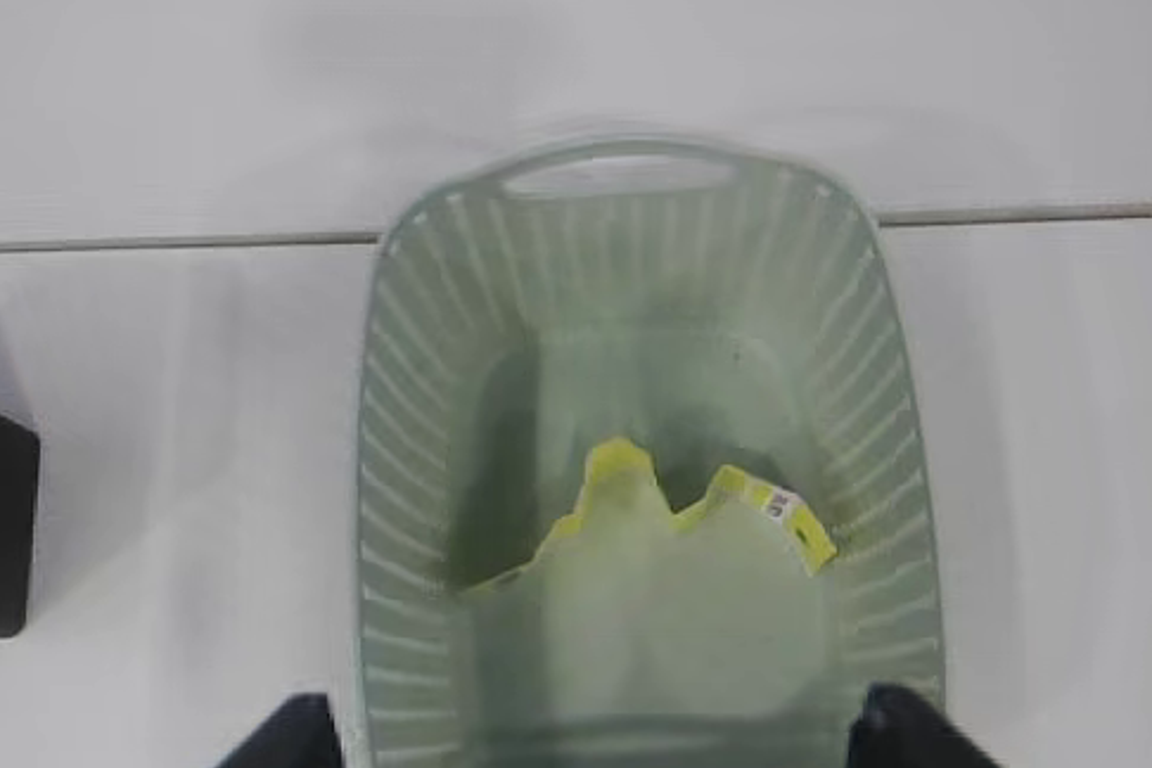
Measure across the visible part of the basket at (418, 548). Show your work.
Physical size ≈ 15.5 cm
Edge pixels: (357, 537), (933, 522)
Apparent size = √((933 - 357)² + (537 - 522)²) = 576 px
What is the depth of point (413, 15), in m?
0.445
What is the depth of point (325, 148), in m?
0.435
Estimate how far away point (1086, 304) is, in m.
0.406
